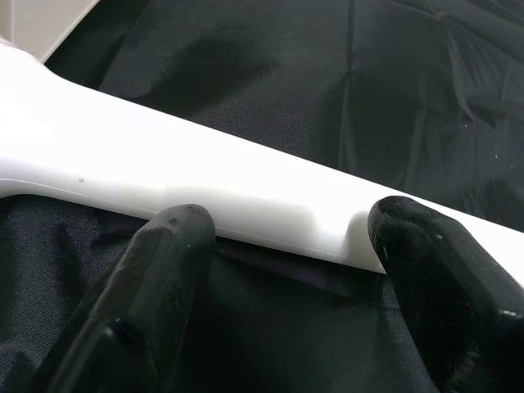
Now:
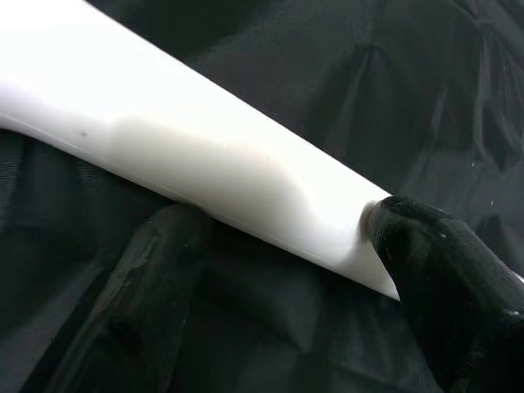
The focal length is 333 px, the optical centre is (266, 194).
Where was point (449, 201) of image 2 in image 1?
[452, 158]
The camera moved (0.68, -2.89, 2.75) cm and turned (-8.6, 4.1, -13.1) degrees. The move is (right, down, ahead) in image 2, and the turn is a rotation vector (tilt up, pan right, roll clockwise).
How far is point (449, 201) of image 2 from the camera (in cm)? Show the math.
Match in image 1: (452, 158)
Lens distortion: small
With the camera's turn undone = (452, 158) rotated by (8.6, -4.1, 13.1) degrees = (434, 149)
Disparity in y = 149 - 201 = -52 px
Pixels from centre = 149 - 194 = -45 px
Depth = (focal length * move down - pixels from centre * move ahead) / disparity = (333 * (-2.89) - (-45) * 2.75) / (-52) = (-962.37 - (-123.75)) / (-52) = -838.62 / (-52) = 16.1 cm
